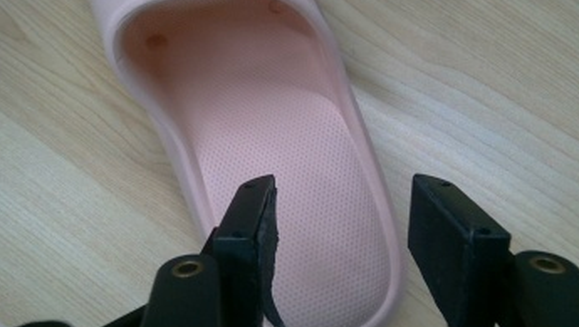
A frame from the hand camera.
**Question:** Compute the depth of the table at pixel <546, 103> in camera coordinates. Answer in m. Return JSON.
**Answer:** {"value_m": 0.196}

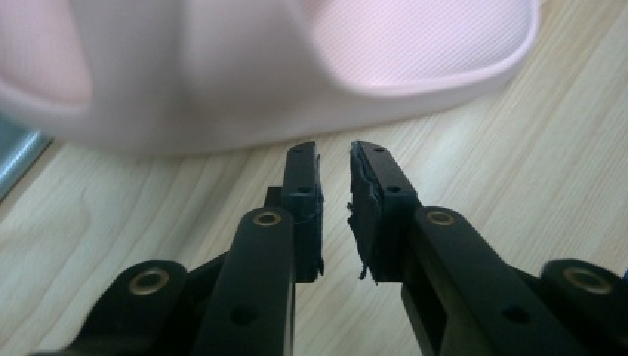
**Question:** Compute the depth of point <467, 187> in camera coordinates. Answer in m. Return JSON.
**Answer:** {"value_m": 0.174}

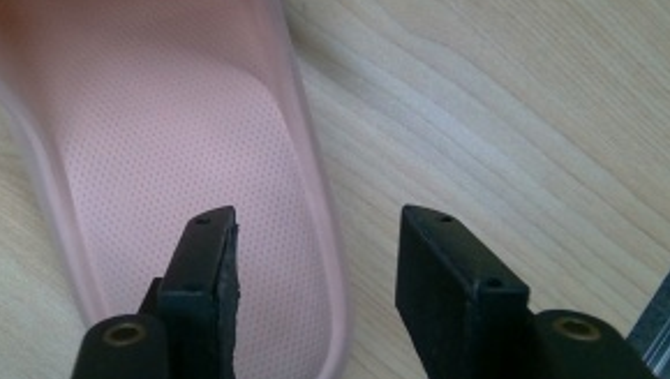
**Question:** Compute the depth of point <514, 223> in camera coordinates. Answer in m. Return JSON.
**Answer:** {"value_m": 0.207}

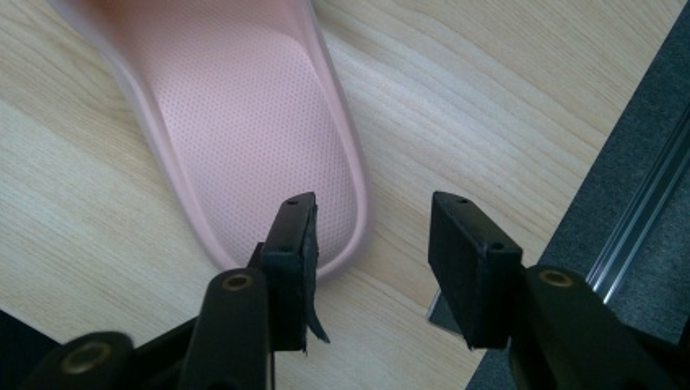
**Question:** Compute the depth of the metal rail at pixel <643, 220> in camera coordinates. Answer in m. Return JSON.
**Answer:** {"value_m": 0.957}

